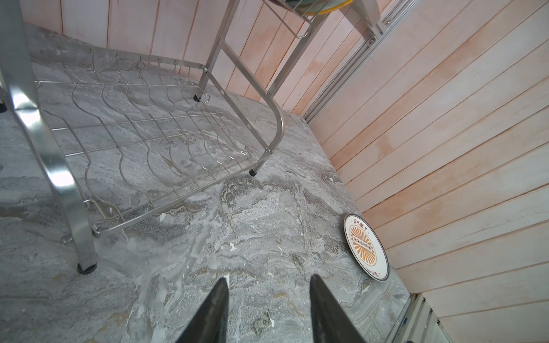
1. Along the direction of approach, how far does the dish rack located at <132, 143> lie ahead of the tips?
For the fingertips to be even with the dish rack located at <132, 143>, the arm must advance 241 mm.
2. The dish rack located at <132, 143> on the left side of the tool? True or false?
True.
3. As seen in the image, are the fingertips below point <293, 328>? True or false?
False.
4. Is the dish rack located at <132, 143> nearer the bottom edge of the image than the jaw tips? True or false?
False.
